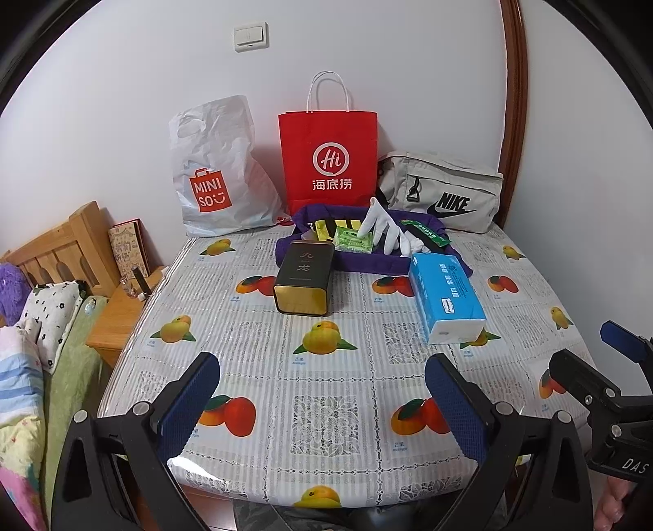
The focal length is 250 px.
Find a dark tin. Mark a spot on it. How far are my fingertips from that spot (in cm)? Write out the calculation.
Where the fingertips would meet: at (322, 349), depth ≈ 13.1 cm
Dark tin: at (304, 284), depth ≈ 35.4 cm
Forward = object depth − fingertip depth = 35.4 − 13.1 = 22.3 cm
Right of the fingertips ≈ -2.6 cm
Down from the fingertips ≈ -3.3 cm
Straight-line distance = √(forward² + right² + down²) = √(22.3² + (-2.6)² + (-3.3)²) = 22.7 cm
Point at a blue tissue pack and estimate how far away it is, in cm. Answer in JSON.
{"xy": [447, 302], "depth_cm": 32.3}
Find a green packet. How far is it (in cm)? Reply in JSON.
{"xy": [352, 240], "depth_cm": 48.4}
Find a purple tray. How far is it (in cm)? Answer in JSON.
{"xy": [368, 260], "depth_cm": 45.1}
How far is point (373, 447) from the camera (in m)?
0.235
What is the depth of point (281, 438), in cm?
24.6
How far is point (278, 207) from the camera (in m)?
0.609
